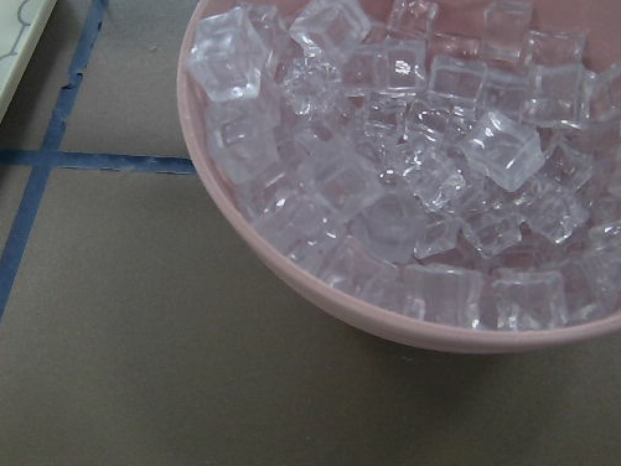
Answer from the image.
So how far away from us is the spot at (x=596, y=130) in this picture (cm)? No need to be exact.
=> From the viewpoint of this photo, the spot at (x=596, y=130) is 24cm away.
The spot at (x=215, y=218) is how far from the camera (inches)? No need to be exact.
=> From the viewpoint of this photo, the spot at (x=215, y=218) is 11in away.
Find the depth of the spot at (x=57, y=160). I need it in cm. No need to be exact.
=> The spot at (x=57, y=160) is at a depth of 30cm.
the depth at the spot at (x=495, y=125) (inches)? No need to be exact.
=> The estimated depth of the spot at (x=495, y=125) from the camera is 9in.
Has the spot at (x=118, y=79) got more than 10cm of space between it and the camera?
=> yep
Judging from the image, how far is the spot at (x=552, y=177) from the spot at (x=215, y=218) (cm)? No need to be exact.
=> Measured point to point, the spot at (x=552, y=177) and the spot at (x=215, y=218) are 15cm apart.
